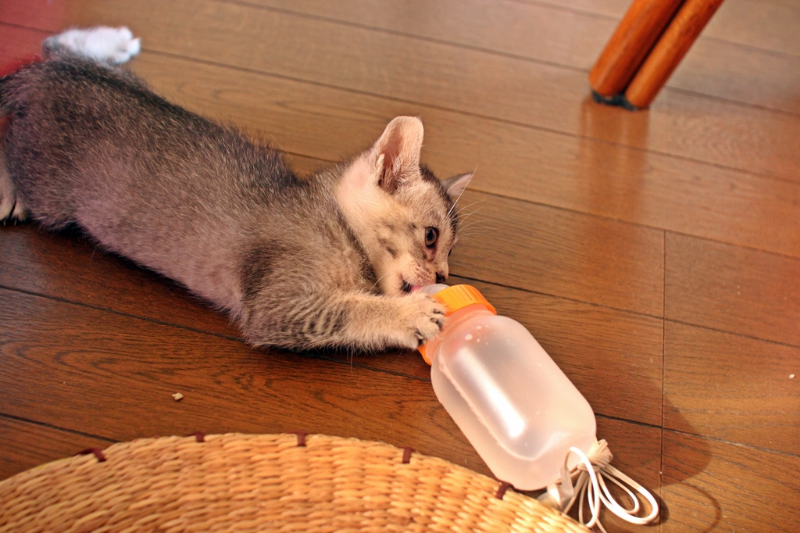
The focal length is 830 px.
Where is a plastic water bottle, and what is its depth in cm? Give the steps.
Pixel: (505, 391)
Opposite edges: (431, 286), (561, 476)
Apparent size = √((561 − 431)² + (476 − 286)²) = 230 px
True size ≈ 12.2 cm
Distance from the camera = focal length × true size ÷ apparent size = 830 × 12.2 ÷ 230 = 44.0 cm
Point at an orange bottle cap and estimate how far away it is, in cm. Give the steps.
Pixel: (458, 302)
Opposite edges: (417, 348), (474, 287)
Apparent size = √((474 − 417)² + (348 − 287)²) = 83 px
True size ≈ 4.5 cm
Distance from the camera = focal length × true size ÷ apparent size = 830 × 4.5 ÷ 83 = 45.0 cm
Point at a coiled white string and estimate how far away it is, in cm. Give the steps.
Pixel: (598, 488)
Opposite edges: (562, 475), (658, 509)
Apparent size = √((658 − 562)² + (509 − 475)²) = 102 px
True size ≈ 5.2 cm
Distance from the camera = focal length × true size ÷ apparent size = 830 × 5.2 ÷ 102 = 42.3 cm
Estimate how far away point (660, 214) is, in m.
0.578
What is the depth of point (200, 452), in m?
0.409
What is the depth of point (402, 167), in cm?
46.6
